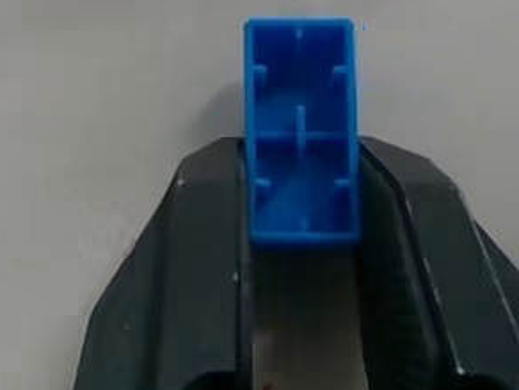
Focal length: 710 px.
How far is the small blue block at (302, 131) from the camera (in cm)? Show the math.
True size: about 1.5 cm
Opposite edges: (245, 133), (355, 131)
Apparent size = sqrt((355 - 245)^2 + (133 - 131)^2) = 110 px
Distance = focal length * true size / apparent size = 710 * 1.5 / 110 = 9.7 cm
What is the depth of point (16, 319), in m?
0.101
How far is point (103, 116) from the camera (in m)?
0.111
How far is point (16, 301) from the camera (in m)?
0.102
